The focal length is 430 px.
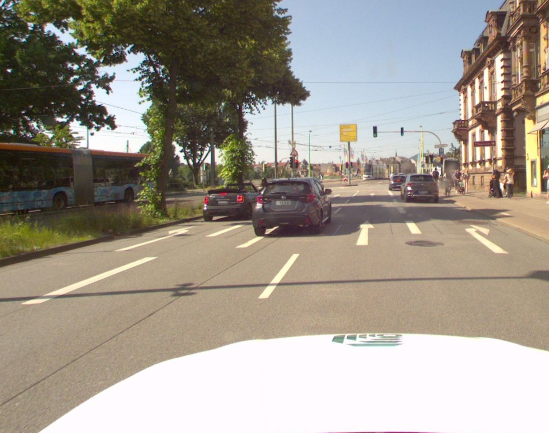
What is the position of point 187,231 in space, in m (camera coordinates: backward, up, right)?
(-13.34, -0.38, -2.34)

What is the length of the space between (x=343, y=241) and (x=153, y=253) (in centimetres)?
393

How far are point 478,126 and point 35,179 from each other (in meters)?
30.0

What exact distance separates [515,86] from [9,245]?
911 inches

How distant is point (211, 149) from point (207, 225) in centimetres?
4241

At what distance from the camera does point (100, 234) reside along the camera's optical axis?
12.9 metres

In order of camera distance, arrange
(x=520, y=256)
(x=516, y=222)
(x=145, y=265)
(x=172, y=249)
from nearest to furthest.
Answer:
(x=520, y=256)
(x=145, y=265)
(x=172, y=249)
(x=516, y=222)

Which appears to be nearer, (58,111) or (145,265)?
(145,265)

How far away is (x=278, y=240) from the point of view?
33.7ft

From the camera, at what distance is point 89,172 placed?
27226 mm

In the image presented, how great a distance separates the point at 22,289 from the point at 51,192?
19011 mm

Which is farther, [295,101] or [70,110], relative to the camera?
[70,110]

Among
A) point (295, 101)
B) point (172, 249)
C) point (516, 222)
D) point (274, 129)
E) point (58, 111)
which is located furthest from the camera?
point (58, 111)

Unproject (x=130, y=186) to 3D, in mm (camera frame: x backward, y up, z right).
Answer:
(-31067, 2067, -9101)

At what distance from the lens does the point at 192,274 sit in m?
7.17

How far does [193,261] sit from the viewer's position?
840 cm

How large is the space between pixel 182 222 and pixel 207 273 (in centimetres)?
1003

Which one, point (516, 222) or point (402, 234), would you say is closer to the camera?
point (402, 234)

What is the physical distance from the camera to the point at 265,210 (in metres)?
10.7

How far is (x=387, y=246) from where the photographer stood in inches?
342

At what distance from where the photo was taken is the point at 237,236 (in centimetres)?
1163

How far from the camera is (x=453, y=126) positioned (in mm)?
38435

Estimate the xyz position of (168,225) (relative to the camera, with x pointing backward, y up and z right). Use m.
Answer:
(-15.94, -0.25, -3.43)
